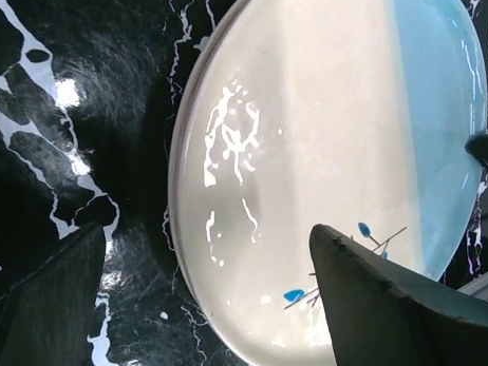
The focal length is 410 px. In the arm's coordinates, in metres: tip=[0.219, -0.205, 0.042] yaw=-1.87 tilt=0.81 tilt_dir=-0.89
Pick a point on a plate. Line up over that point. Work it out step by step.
Plate: pixel (333, 111)
Where the gripper would land: (189, 224)
Gap right in the picture ≈ 0.075 m
Gap up in the picture ≈ 0.043 m
Picture right, in the arm's axes = (cos(yaw), sin(yaw)) = (cos(-1.87), sin(-1.87)) = (-0.295, -0.956)
Picture up, in the arm's axes = (-sin(yaw), cos(yaw)) = (0.956, -0.295)
Move = gap right · picture right + gap up · picture up = 0.075 · (-0.295, -0.956) + 0.043 · (0.956, -0.295) = (0.019, -0.084) m
New position = tip + move = (0.219, -0.205) + (0.019, -0.084) = (0.238, -0.289) m
Distance to move = √(0.019² + (-0.084)²) = 0.086 m
Already lined up (within 0.02 m)? 0.086 ≥ 0.02, so no
